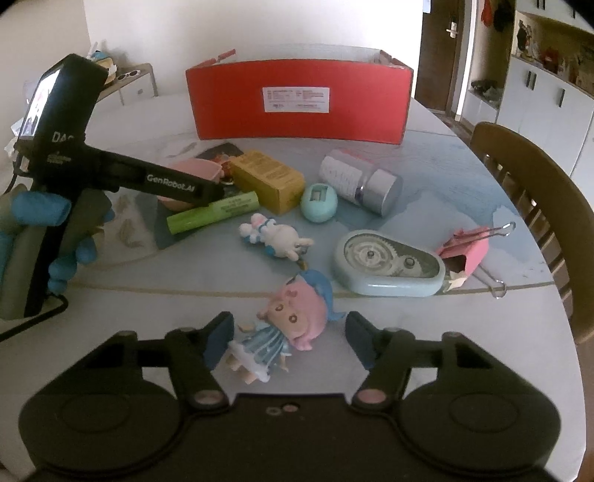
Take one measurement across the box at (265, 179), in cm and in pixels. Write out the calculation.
Physical size ≈ 3.7 cm
Endpoints: (257, 196), (276, 160)
Size in the image = √((276 − 257)² + (196 − 160)²) = 41 px
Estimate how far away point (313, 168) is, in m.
0.283
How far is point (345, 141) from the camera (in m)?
0.327
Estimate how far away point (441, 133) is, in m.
0.359
